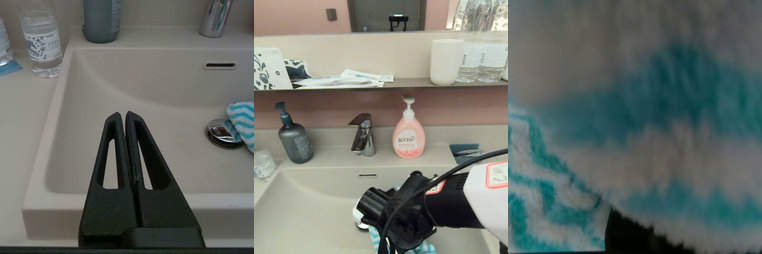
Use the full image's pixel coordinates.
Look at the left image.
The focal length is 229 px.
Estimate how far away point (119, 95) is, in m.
0.462
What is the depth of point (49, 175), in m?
0.213
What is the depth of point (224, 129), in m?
0.414
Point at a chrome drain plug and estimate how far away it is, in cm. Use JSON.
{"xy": [217, 129], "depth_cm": 41.5}
